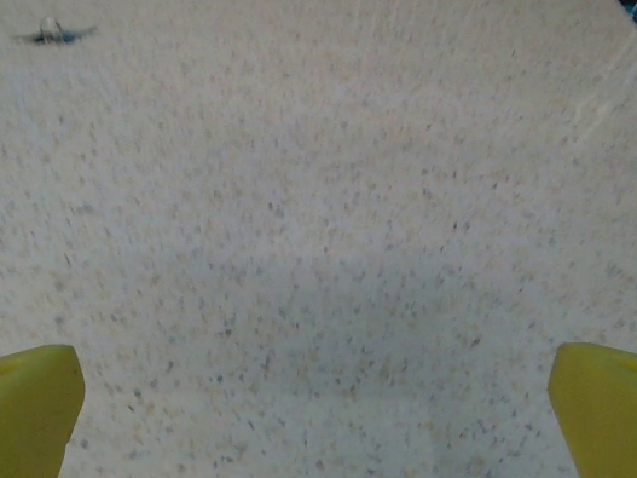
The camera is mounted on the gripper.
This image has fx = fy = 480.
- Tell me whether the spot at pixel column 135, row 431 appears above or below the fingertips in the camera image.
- below
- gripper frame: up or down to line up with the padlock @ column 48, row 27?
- up
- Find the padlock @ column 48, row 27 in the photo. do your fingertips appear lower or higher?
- lower
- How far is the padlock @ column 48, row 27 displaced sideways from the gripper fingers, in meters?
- left 0.192 meters
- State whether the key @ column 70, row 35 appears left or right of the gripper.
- left
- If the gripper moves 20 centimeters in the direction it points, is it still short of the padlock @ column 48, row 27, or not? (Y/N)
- Y
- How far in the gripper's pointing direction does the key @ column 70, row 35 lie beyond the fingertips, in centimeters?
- 28.8 centimeters
